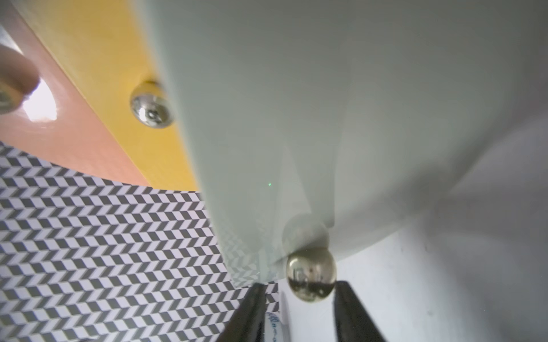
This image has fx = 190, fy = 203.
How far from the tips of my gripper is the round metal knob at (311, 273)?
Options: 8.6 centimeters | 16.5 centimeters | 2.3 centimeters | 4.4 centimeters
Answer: 2.3 centimeters
